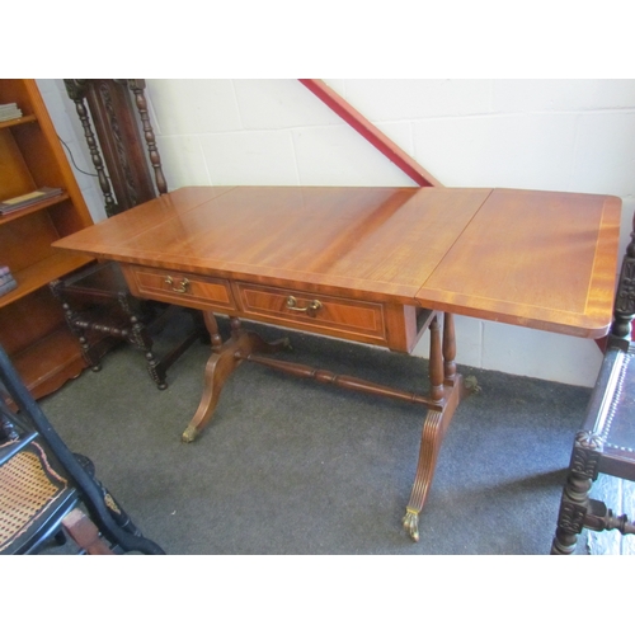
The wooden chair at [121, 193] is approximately 51 centimetres in width.
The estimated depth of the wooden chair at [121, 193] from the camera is 231 centimetres.
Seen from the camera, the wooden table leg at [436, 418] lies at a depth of 174 centimetres.
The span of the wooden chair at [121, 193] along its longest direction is 108 centimetres.
